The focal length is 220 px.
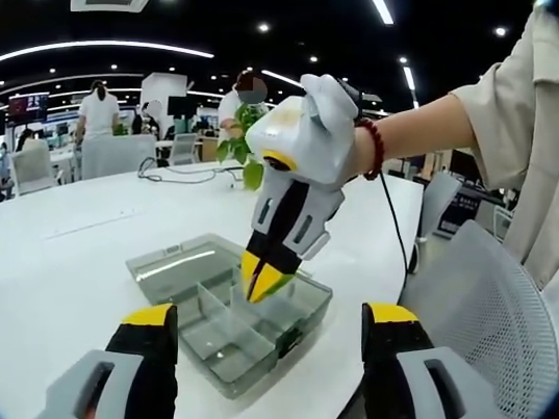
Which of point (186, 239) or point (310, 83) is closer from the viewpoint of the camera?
point (310, 83)

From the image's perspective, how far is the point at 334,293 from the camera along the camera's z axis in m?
0.295

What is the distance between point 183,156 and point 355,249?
2.987 m

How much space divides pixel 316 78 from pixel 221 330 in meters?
0.257

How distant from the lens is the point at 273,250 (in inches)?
7.46

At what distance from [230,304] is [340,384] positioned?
0.540 feet

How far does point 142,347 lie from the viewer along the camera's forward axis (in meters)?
0.059

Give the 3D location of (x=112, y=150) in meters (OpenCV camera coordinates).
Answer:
(-0.862, -0.313, 0.872)

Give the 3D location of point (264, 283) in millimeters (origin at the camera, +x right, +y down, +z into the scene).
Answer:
(-12, 65, 186)

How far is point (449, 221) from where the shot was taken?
2303 mm

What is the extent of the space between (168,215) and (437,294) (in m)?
0.557

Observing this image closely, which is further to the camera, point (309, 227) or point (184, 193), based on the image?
point (184, 193)

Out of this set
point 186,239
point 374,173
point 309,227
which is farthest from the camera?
point 186,239

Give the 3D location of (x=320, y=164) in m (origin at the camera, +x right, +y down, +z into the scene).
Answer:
(0.028, -0.030, 0.146)

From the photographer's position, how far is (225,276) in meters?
0.251

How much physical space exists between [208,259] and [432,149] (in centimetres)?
31.8

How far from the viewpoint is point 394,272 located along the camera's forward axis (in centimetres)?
35.0

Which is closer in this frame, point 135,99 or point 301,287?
point 301,287

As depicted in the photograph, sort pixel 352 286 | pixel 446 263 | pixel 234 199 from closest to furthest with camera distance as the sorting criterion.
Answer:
1. pixel 446 263
2. pixel 352 286
3. pixel 234 199

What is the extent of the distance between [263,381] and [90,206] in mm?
651

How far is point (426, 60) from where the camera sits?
2.818m

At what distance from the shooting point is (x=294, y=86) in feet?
17.243

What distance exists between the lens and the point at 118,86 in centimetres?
404.9
